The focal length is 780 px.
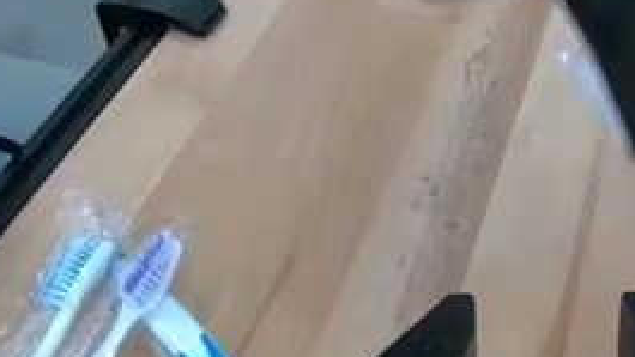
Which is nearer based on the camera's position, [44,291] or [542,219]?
[44,291]

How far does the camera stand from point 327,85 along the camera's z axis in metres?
0.39

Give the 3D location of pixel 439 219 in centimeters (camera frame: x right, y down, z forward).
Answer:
(5.4, 1.8, 33.5)

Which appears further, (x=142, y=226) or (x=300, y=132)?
(x=300, y=132)

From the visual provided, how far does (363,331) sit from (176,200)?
3.99 inches

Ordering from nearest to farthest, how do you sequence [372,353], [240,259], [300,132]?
[372,353] < [240,259] < [300,132]

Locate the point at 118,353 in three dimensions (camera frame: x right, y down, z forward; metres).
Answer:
(-0.070, 0.064, 0.300)

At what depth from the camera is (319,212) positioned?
0.34 m

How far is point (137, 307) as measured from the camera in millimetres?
304

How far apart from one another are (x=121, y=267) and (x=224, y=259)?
3.8cm

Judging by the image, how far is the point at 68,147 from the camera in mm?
367

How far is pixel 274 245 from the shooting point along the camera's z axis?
329 mm

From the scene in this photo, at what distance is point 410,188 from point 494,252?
0.05 meters

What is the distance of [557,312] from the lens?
0.994ft

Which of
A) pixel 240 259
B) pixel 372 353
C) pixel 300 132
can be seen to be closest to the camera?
pixel 372 353

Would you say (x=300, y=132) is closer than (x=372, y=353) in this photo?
No

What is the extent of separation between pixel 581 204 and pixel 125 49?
0.23 metres

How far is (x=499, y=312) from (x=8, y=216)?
8.01 inches

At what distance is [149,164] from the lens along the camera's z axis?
1.179 ft

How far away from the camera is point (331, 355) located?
296mm

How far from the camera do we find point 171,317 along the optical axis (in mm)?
304

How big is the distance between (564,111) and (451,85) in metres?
0.06

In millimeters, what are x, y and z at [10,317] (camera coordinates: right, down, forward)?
(-111, 52, 313)
